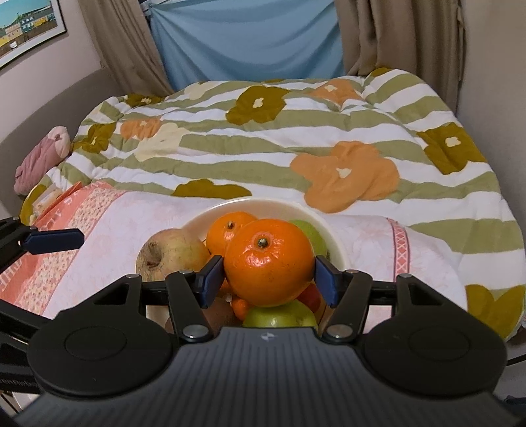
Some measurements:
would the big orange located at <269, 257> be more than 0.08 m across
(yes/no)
no
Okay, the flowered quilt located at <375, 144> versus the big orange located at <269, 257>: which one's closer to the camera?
the big orange
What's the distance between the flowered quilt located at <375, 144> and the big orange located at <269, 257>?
about 60.6 cm
